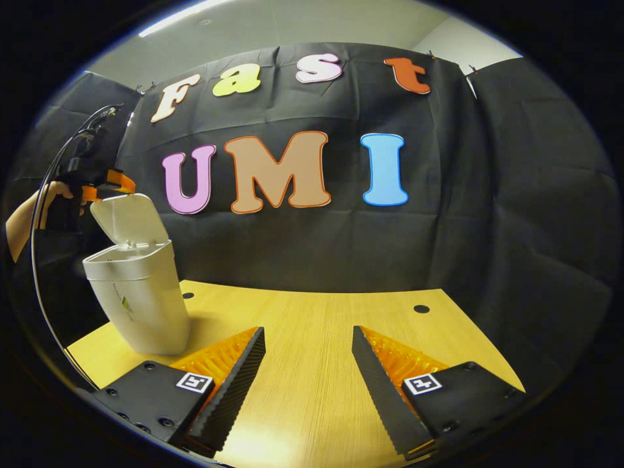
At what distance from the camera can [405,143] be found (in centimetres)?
62.0

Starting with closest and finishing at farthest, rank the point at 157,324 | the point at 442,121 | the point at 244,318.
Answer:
the point at 157,324, the point at 244,318, the point at 442,121

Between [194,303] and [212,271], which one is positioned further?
[212,271]

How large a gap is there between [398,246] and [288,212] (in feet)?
1.27

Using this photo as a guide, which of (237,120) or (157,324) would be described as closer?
(157,324)

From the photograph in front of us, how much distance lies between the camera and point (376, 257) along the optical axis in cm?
69.2

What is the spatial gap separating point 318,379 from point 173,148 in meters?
1.01

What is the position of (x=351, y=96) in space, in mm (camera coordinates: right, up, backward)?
(141, 563, -609)

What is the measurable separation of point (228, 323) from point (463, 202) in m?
0.88

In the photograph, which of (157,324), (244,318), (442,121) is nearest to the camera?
(157,324)

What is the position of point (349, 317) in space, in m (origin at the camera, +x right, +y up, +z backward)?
(0.102, -0.249, -0.524)

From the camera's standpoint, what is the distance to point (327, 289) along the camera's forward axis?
731 millimetres

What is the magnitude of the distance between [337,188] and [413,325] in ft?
1.67

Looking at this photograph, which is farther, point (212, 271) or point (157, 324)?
point (212, 271)

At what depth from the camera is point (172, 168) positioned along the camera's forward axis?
0.71 metres

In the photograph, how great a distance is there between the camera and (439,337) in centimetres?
38.7

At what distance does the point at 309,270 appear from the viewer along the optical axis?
0.72 m

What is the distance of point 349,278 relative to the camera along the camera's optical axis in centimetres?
71.5

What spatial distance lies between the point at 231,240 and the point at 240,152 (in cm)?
35.6

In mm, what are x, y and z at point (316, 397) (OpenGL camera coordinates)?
(9, -301, -251)

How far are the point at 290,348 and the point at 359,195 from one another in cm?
53.2

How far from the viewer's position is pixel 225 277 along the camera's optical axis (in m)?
0.76

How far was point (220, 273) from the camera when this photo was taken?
76.3 centimetres
